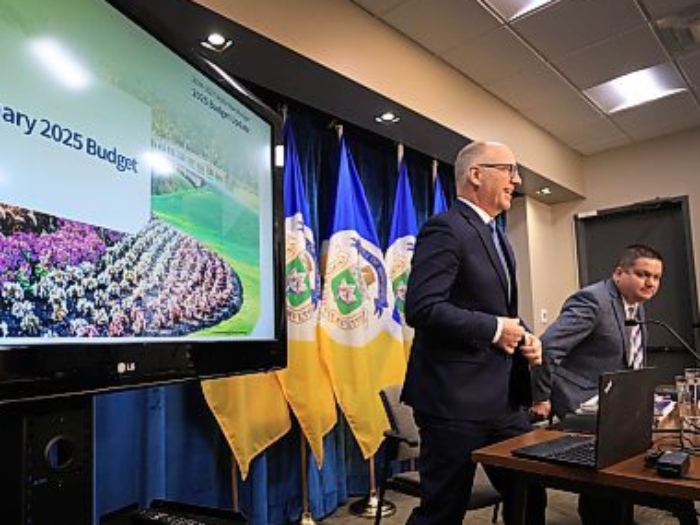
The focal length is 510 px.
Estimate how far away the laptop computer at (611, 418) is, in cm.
114.6
